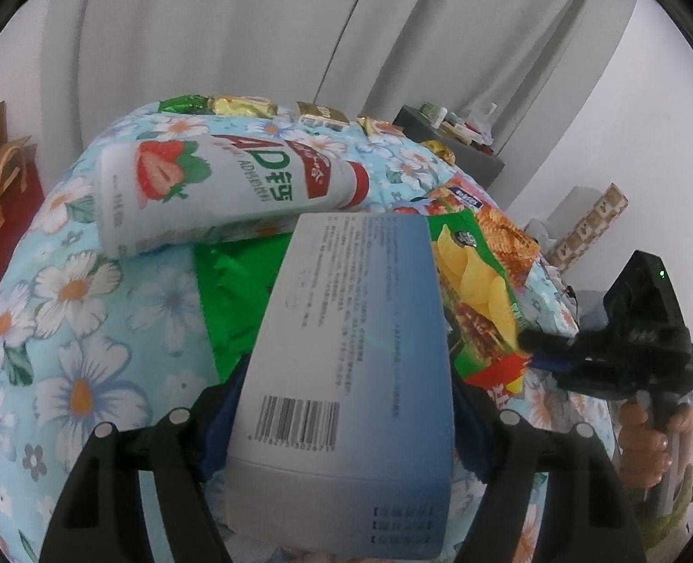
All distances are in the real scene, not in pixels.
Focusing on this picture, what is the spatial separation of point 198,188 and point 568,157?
1.819 metres

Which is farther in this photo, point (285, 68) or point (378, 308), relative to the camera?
point (285, 68)

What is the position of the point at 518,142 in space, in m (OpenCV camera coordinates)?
(0.967, -0.785, 1.249)

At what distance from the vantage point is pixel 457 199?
295 mm

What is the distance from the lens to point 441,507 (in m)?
0.057

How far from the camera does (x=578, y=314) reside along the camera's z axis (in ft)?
4.343

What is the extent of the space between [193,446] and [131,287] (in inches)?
4.14

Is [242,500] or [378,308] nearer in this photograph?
[242,500]

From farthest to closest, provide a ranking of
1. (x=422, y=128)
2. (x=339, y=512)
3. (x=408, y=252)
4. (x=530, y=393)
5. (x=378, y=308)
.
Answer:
(x=422, y=128) > (x=530, y=393) > (x=408, y=252) > (x=378, y=308) > (x=339, y=512)

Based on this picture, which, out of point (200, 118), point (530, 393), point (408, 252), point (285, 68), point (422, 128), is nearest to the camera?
point (408, 252)

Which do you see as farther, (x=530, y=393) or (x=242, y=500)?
(x=530, y=393)

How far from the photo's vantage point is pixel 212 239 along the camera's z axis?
0.158 meters

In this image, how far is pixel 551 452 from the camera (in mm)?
54

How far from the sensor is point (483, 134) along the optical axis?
124.6 centimetres

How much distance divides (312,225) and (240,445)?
0.357ft

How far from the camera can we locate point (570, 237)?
4.466 feet

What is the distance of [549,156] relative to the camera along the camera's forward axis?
1.122 metres

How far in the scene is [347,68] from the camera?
0.846 m

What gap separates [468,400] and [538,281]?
30.8cm

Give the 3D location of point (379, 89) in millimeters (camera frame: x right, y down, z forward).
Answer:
(139, -781, 965)

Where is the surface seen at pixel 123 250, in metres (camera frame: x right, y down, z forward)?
(-0.107, -0.016, 0.107)

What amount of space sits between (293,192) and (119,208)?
0.330 ft

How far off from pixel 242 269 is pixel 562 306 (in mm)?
386
